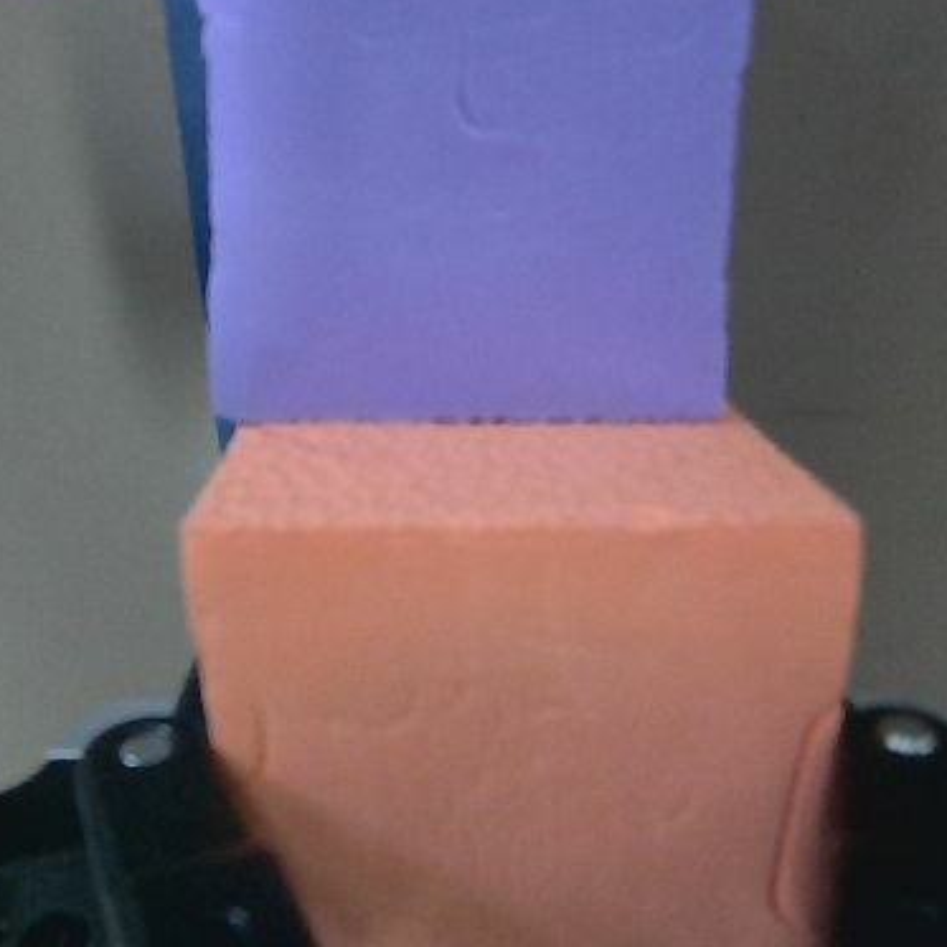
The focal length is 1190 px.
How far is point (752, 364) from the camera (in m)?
0.195
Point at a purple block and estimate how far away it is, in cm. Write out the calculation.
Location: (478, 138)
Edges: (210, 139), (738, 136)
Size in the image = sqrt((738 - 210)^2 + (139 - 136)^2) = 528 px
True size ≈ 5.6 cm
Depth = focal length * true size / size in the image = 1190 * 5.6 / 528 = 12.6 cm
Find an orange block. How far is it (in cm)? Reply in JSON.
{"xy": [516, 671], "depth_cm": 10.3}
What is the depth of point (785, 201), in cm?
18.9
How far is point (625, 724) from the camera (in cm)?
10.5
